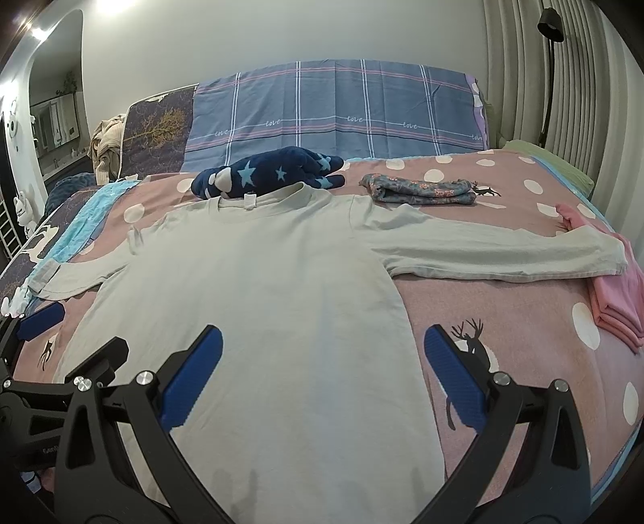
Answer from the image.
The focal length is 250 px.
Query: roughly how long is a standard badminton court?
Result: A standard badminton court is about 13.4 m long.
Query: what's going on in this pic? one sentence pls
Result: Two black grippers with blue pads are in front of a pale long-sleeved shirt laid flat on a bed, with other folded clothes nearby.
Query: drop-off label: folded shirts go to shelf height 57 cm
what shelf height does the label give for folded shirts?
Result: The label says 57 cm.
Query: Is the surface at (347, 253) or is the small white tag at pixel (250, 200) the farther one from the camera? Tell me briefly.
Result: Probably the small white tag at pixel (250, 200).
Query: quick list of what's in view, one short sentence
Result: A pale long-sleeved shirt, folded clothes, a polka-dot bed cover, a blue checked pillow, a mirror, a black lamp, curtains and two grippers.
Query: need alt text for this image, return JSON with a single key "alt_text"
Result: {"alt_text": "Pale long-sleeved shirt spread out on a pink polka-dot bed cover, with folded clothes around it and two black grippers with blue pads in front"}
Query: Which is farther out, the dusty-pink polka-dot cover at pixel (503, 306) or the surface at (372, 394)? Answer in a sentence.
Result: The dusty-pink polka-dot cover at pixel (503, 306) sits farther back.
